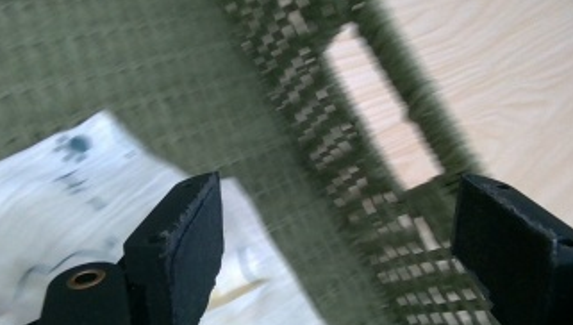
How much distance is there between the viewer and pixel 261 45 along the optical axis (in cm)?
25.5

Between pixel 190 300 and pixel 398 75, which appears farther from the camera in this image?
pixel 398 75

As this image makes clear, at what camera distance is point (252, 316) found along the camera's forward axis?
0.20m

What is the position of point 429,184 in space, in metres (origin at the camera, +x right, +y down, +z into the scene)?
(0.063, 0.010, 0.167)

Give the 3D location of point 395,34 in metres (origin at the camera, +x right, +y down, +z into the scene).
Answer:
(0.044, -0.052, 0.156)

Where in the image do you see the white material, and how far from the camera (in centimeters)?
(41, 220), 19.2 centimeters

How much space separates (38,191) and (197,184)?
0.477ft

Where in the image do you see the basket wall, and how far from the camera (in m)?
(356, 202), 0.227 m

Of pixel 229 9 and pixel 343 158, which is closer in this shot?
pixel 343 158

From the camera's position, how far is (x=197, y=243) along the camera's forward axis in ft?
0.27

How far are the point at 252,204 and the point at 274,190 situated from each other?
0.02m

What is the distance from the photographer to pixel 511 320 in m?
0.07

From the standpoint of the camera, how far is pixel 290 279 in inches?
8.72

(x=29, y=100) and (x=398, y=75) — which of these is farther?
(x=29, y=100)

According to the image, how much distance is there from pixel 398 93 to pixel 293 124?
101mm

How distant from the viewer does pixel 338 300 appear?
0.759 ft

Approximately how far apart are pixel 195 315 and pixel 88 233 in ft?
0.46

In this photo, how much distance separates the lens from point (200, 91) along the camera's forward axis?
0.25m

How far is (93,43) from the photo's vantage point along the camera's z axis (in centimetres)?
23.9
